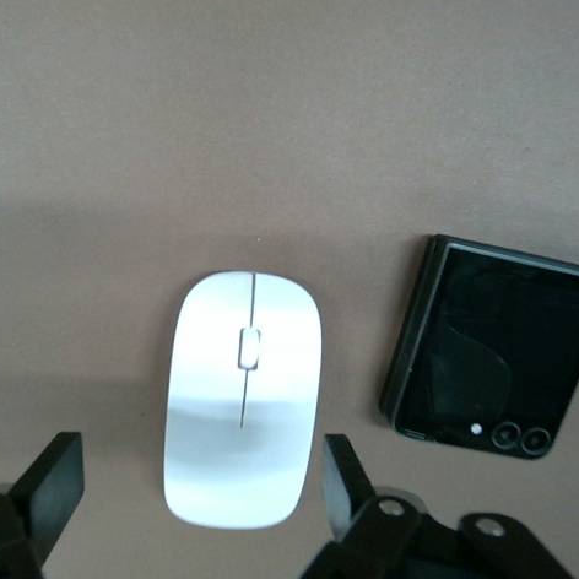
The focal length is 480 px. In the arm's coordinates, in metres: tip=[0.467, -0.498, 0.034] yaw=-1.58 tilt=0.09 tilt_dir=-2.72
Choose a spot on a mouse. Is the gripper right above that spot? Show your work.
Mouse: pixel (243, 401)
Going straight down, the gripper lands at: (203, 448)
Offset right in the picture ≈ 0.016 m
Offset up in the picture ≈ 0.019 m
Picture right, in the arm's axes = (cos(yaw), sin(yaw)) = (cos(-1.58), sin(-1.58)) = (-0.009, -1.000)
Picture up, in the arm's axes = (-sin(yaw), cos(yaw)) = (1.000, -0.009)
Move = offset right × picture right + offset up × picture up = 0.016 × (-0.009, -1.000) + 0.019 × (1.000, -0.009) = (0.019, -0.016) m
New position = tip + move = (0.467, -0.498) + (0.019, -0.016) = (0.486, -0.514) m
Length of the move = √(0.019² + (-0.016)²) = 0.025 m
Lined up (within 0.02 m)? 0.025 ≥ 0.02, so no
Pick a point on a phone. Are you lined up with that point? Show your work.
Phone: pixel (498, 360)
Going straight down, the gripper lands at: (203, 448)
Offset right in the picture ≈ 0.116 m
Offset up in the picture ≈ 0.029 m
Picture right, in the arm's axes = (cos(yaw), sin(yaw)) = (cos(-1.58), sin(-1.58)) = (-0.009, -1.000)
Picture up, in the arm's axes = (-sin(yaw), cos(yaw)) = (1.000, -0.009)
Move = offset right × picture right + offset up × picture up = 0.116 × (-0.009, -1.000) + 0.029 × (1.000, -0.009) = (0.028, -0.116) m
New position = tip + move = (0.467, -0.498) + (0.028, -0.116) = (0.495, -0.614) m
Length of the move = √(0.028² + (-0.116)²) = 0.119 m
Lined up (within 0.02 m)? 0.119 ≥ 0.02, so no
